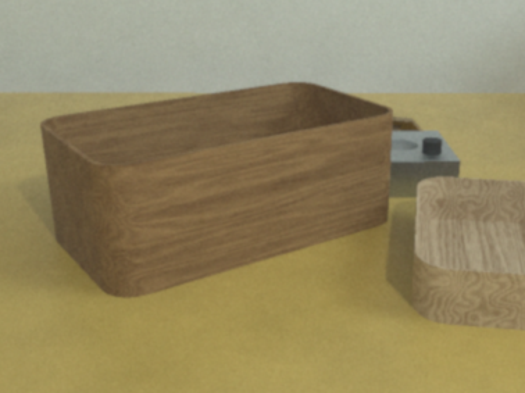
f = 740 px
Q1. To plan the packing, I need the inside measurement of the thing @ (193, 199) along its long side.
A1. 214 mm.

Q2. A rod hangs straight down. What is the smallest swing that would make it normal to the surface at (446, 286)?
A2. 90°.

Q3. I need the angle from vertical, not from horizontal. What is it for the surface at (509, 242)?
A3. 90°.

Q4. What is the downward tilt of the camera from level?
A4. 21°.

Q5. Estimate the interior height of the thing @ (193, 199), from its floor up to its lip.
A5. 80 mm.

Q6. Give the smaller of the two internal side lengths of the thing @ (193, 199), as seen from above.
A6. 119 mm.

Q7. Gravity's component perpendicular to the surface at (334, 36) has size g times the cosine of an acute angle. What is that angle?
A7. 90°.

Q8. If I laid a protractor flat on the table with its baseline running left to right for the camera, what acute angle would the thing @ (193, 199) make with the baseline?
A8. 32°.

